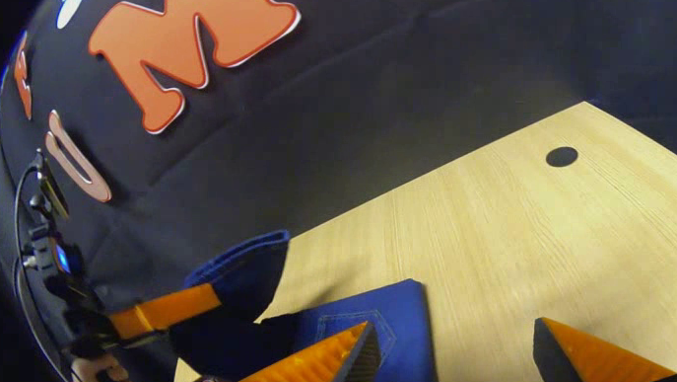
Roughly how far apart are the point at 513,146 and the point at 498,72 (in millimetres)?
152

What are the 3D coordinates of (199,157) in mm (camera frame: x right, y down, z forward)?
(-281, -71, 581)

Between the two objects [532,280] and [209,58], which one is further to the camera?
[209,58]

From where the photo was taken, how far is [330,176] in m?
0.601

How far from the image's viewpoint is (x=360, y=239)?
0.557m

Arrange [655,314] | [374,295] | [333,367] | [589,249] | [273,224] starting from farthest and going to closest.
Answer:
[273,224]
[374,295]
[589,249]
[655,314]
[333,367]

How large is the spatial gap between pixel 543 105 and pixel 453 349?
475 millimetres

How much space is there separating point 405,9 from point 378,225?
401 millimetres

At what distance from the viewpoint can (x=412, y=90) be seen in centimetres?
46.4

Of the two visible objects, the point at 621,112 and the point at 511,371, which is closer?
the point at 511,371

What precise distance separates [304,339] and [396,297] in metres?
0.149

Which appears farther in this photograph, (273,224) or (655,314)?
(273,224)

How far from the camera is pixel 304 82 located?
469 millimetres

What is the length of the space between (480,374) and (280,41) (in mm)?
536

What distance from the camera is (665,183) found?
0.772 ft

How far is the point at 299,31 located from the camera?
0.410m

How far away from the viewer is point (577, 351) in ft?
0.265

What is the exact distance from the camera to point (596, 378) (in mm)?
61

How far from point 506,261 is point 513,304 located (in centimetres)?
7.0

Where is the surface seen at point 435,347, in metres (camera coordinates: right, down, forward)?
(0.091, 0.195, 0.295)

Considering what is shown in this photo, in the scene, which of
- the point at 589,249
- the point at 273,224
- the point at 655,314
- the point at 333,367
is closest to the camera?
the point at 333,367

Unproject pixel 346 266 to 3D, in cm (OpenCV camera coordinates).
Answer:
(0.8, 14.1, 52.0)

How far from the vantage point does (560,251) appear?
286 millimetres
